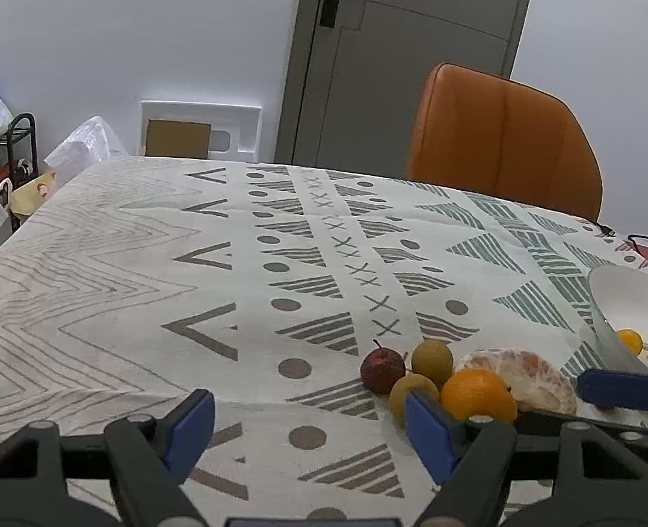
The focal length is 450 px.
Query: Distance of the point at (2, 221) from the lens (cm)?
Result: 128.2 centimeters
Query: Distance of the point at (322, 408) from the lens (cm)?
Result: 22.6 centimeters
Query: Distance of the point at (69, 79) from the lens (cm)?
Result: 143.4 centimeters
